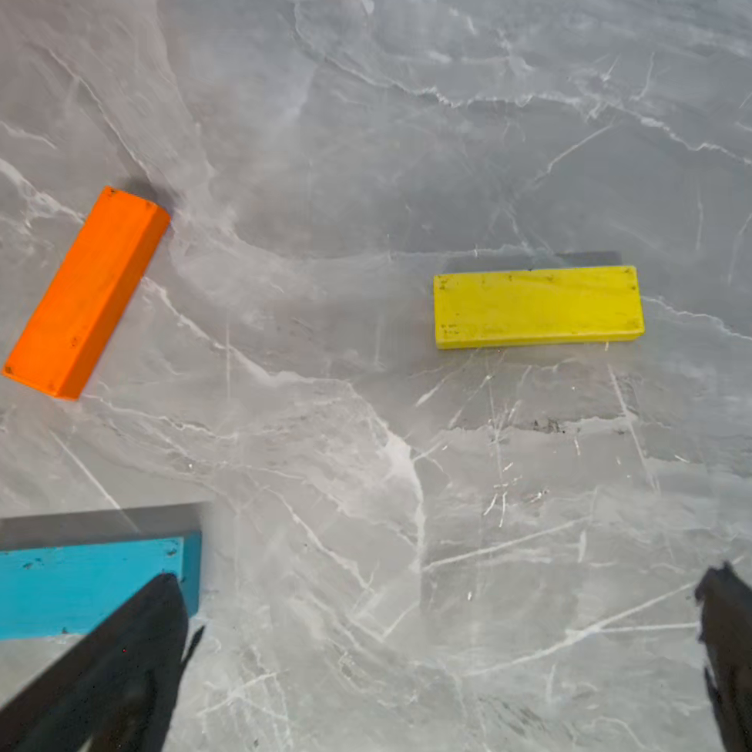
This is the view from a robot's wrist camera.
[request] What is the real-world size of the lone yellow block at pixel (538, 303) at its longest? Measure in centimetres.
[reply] 8.9 cm
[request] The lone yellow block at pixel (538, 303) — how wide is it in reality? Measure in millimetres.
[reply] 31 mm
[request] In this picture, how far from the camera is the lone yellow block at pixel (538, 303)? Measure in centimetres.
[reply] 22.6 cm
